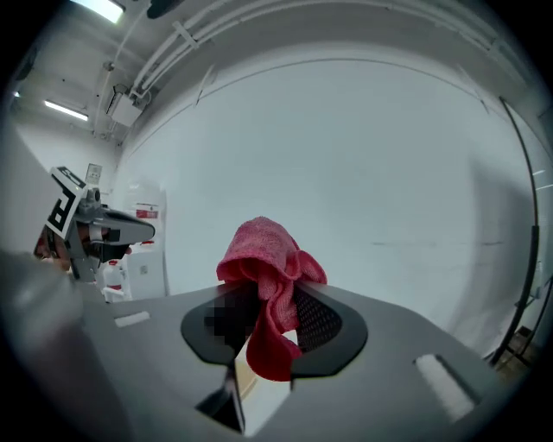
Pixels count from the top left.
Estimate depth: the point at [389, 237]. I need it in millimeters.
379
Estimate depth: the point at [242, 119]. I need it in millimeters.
626
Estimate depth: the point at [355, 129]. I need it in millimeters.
431
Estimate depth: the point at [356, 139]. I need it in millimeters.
430
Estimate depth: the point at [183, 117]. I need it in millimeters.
884
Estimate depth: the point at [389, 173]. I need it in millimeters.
386
